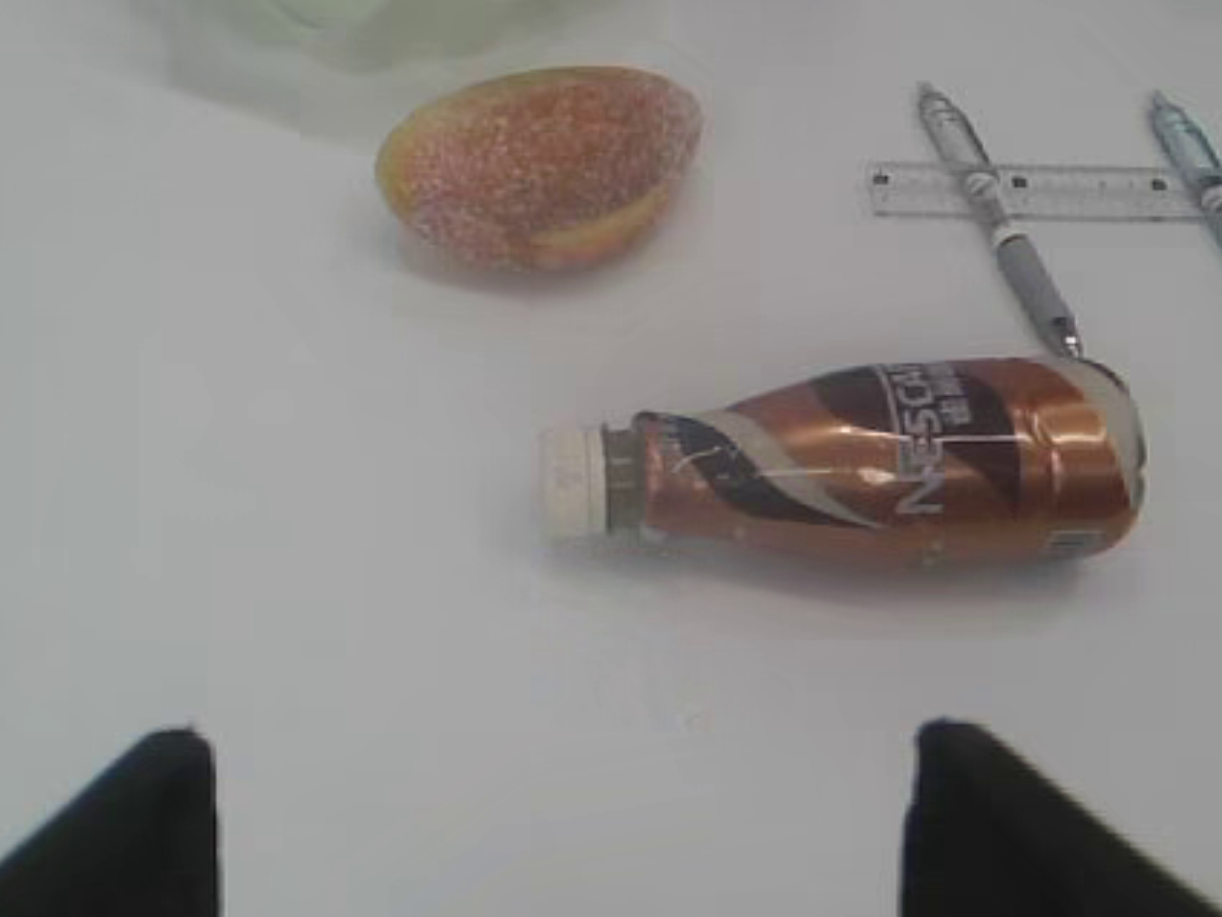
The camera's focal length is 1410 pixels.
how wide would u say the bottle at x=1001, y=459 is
The bottle at x=1001, y=459 has a width of 2.1 inches.
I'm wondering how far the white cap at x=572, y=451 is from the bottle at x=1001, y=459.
Measured in 3D, the distance from the bottle at x=1001, y=459 to the white cap at x=572, y=451 is 4.6 inches.
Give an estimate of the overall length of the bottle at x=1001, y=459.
The overall length of the bottle at x=1001, y=459 works out to 6.4 inches.
